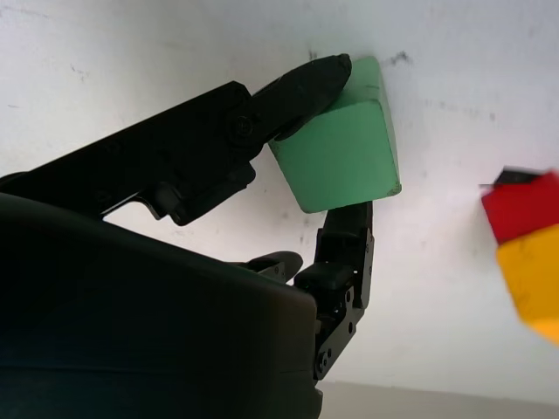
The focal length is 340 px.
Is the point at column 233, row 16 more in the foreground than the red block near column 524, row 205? yes
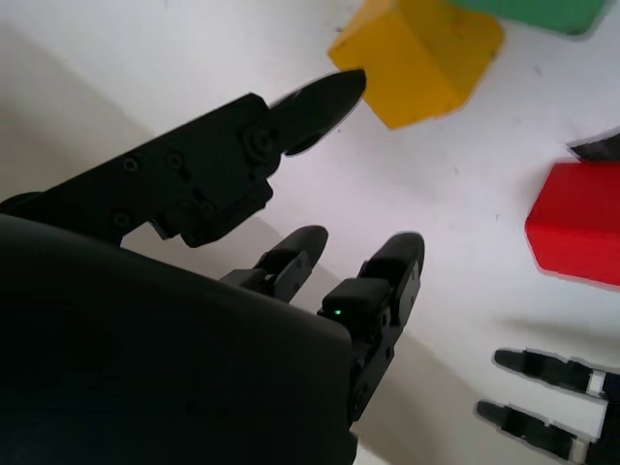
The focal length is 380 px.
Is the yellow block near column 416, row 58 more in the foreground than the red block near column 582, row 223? yes
